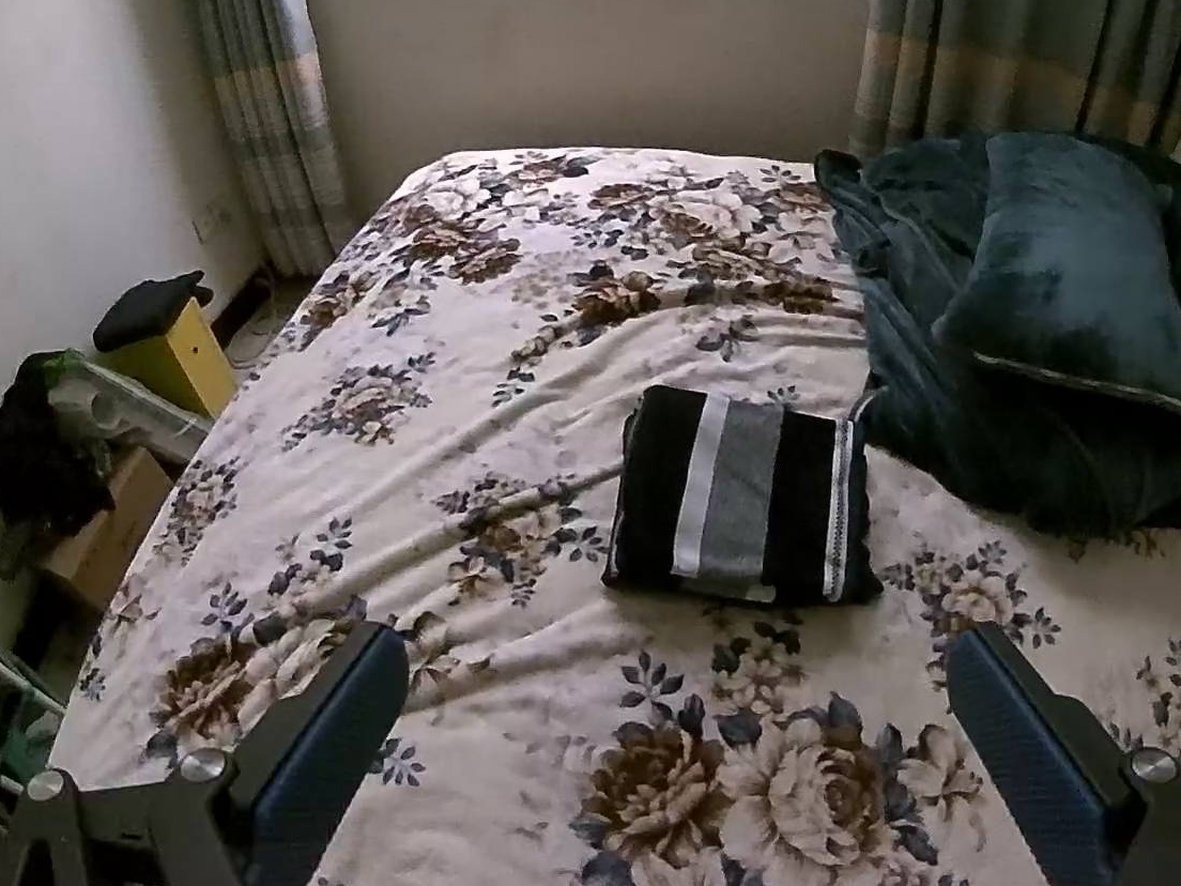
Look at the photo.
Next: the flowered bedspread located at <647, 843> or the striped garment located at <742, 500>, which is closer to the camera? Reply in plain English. The flowered bedspread is in front.
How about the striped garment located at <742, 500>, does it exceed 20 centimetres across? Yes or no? yes
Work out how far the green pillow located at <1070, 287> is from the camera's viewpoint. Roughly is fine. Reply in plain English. About 78 centimetres.
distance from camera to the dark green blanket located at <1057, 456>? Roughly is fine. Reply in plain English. That's 74 centimetres.
